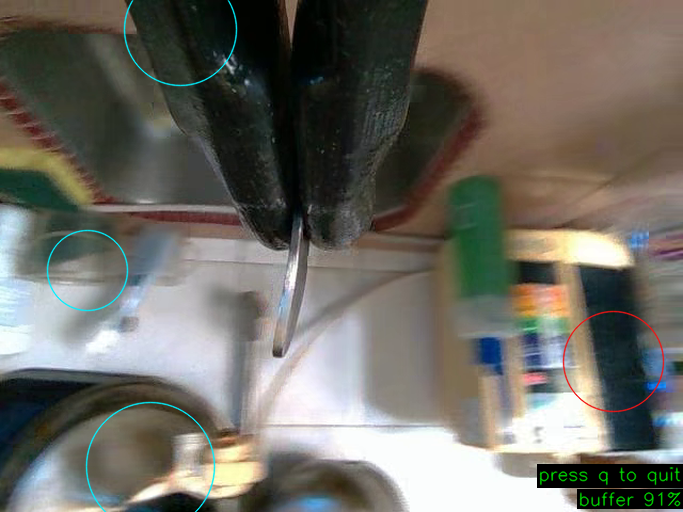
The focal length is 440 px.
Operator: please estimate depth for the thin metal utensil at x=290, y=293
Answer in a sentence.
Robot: It's roughly 0.086 m from the lens.
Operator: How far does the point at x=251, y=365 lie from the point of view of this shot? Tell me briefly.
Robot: Depth: 0.602 m.
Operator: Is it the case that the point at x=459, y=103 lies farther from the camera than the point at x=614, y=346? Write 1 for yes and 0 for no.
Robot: 0
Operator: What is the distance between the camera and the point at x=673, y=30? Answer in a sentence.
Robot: It's about 0.278 m away.
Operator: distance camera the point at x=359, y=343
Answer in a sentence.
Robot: I'd estimate 0.650 m.
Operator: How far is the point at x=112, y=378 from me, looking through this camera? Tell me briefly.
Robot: Roughly 0.583 m.
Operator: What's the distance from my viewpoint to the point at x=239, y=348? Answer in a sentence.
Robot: The depth is 0.626 m.
